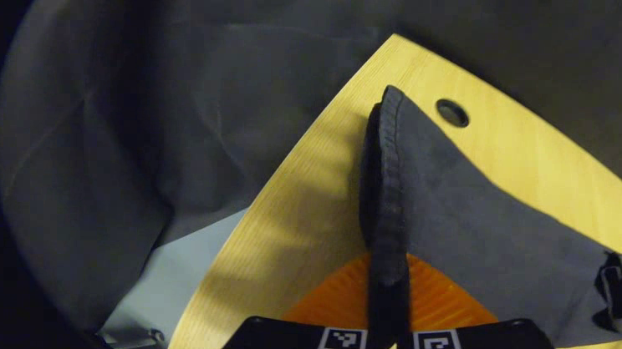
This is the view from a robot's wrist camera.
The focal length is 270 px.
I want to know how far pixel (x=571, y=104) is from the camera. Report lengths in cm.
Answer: 28.2 cm.
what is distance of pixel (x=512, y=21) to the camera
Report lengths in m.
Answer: 0.244 m.
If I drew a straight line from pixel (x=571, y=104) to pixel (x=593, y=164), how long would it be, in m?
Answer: 0.178 m.
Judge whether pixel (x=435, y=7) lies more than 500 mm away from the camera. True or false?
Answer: False.
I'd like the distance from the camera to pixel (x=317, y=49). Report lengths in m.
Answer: 0.471 m.
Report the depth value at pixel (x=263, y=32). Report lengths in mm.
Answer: 445 mm.
